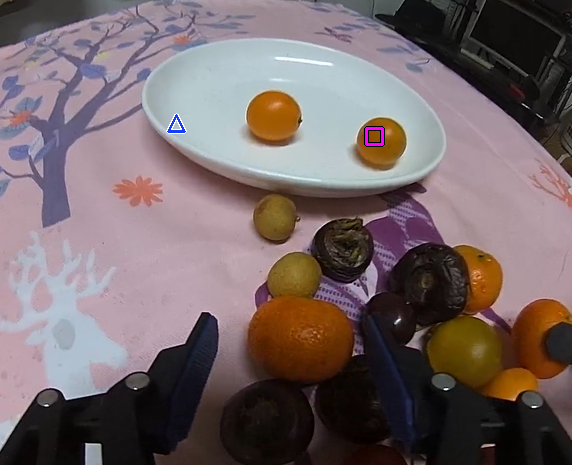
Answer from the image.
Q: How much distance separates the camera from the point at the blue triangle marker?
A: 22.3 cm.
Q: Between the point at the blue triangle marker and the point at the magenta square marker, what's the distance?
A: 14.6 cm.
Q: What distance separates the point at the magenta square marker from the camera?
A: 21.1 cm.
